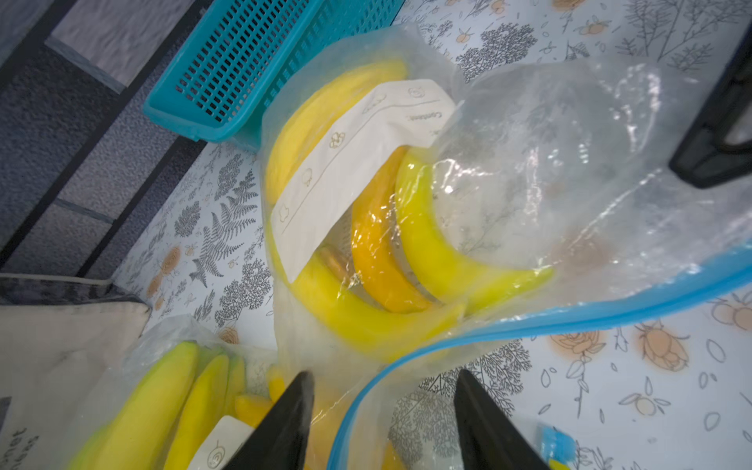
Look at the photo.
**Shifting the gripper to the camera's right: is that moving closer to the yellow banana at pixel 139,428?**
no

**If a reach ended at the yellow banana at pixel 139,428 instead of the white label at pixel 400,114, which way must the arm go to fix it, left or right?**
right

